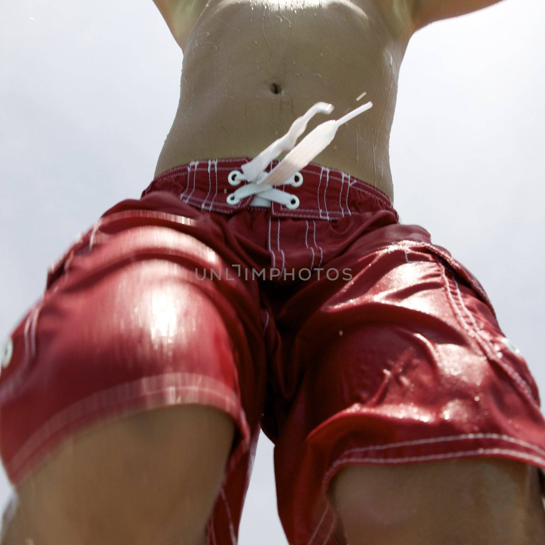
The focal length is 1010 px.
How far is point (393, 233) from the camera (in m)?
1.191
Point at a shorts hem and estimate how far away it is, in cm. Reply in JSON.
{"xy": [126, 407], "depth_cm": 87.8}
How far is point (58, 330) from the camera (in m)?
0.932
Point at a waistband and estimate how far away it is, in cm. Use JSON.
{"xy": [309, 194], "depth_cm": 124.9}
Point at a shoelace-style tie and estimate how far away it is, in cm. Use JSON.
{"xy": [289, 160], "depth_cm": 118.0}
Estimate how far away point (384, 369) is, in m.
1.004
